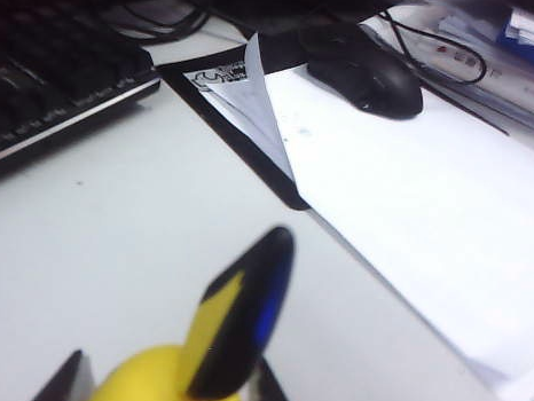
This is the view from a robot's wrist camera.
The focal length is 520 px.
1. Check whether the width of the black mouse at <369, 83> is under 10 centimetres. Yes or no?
yes
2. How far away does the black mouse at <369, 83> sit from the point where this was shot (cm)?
44.4 centimetres
